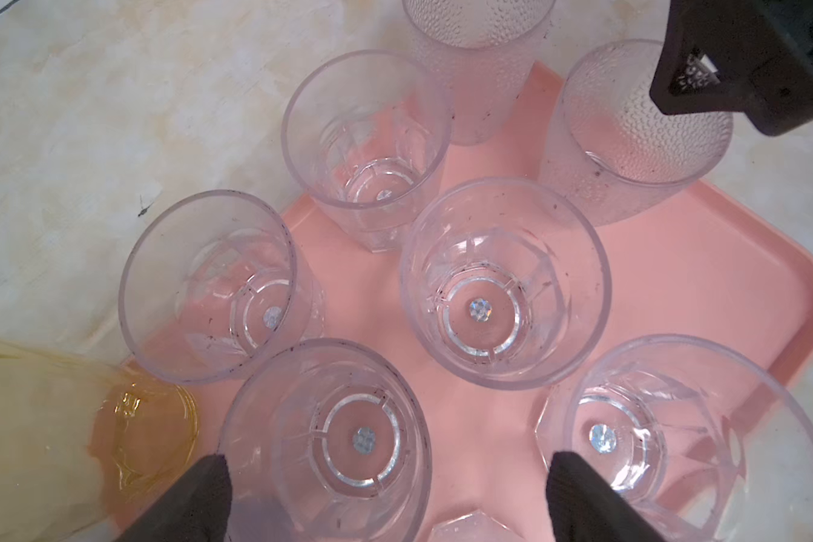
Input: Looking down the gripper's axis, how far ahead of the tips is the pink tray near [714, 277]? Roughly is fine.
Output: 6 inches
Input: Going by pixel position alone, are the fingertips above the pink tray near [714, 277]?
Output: No
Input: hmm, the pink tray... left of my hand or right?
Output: Right
